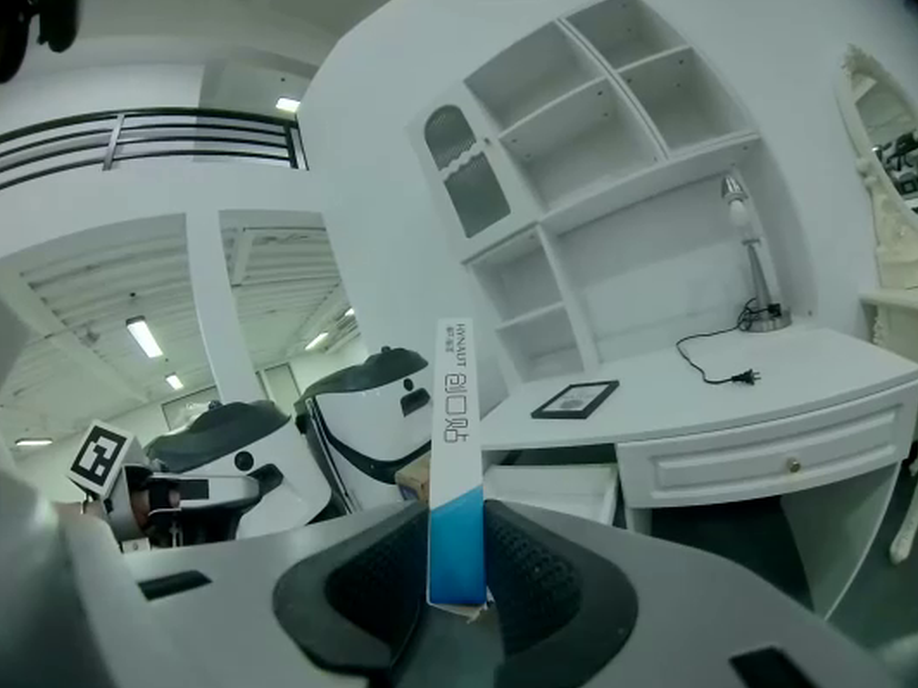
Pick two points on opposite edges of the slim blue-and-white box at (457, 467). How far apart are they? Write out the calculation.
Actual size ≈ 2.3 cm
Edges: (430, 467), (482, 467)
Size in pixels = 482 - 430 = 52 px
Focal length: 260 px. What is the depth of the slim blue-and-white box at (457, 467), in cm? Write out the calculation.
Distance from the camera = focal length × actual size / size in pixels = 260 × 2.3 / 52 = 11.5 cm
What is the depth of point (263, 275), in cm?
243.5
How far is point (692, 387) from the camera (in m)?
0.427
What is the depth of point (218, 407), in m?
0.549
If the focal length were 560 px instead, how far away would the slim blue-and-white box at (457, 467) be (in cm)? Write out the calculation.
Distance from the camera = focal length × actual size / size in pixels = 560 × 2.3 / 52 = 24.8 cm
